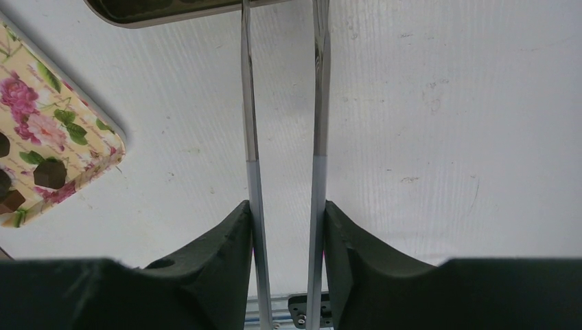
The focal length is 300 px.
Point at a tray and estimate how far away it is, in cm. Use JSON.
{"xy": [55, 126], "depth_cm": 26.8}
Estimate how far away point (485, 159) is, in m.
0.271
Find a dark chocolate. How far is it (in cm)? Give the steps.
Pixel: (51, 170)
Edges: (47, 187), (52, 160)
Span in pixels = sqrt((52 - 47)**2 + (187 - 160)**2) = 27 px
Real span ~ 2.6 cm
Distance from the camera = focal length * real span / span in pixels = 300 * 2.6 / 27 = 28.9 cm
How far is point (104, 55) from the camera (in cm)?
23.4
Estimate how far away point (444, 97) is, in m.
0.242
